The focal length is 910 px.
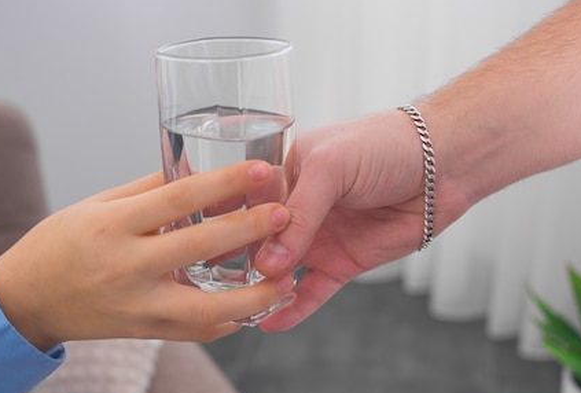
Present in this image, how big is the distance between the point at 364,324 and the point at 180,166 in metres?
2.04

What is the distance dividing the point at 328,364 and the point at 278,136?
1.86 meters

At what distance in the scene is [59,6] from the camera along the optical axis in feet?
7.87

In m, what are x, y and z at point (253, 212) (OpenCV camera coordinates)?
(-0.03, 0.01, 0.70)

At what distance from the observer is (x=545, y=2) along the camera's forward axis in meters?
2.23

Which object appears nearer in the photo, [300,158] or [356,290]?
[300,158]

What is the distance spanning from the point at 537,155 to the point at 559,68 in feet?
0.32

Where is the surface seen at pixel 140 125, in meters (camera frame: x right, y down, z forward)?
(-0.43, -0.20, 2.64)

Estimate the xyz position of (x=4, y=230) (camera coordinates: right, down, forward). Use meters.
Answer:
(-0.50, 0.06, 1.61)

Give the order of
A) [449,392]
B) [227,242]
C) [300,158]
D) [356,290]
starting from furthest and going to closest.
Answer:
[356,290] > [449,392] > [300,158] > [227,242]

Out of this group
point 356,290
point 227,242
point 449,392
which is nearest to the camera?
point 227,242

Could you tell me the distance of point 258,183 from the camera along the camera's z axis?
68cm

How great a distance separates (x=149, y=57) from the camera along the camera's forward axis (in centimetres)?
259

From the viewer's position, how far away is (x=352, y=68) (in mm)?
2731

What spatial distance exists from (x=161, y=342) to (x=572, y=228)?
4.43 feet

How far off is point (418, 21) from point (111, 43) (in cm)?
84

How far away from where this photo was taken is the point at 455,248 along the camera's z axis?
8.58 feet

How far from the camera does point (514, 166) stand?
1016mm

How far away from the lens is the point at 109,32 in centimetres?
250

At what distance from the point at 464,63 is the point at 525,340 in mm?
771

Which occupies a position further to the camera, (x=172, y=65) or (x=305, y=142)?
(x=305, y=142)

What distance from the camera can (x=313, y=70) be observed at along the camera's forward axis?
110 inches
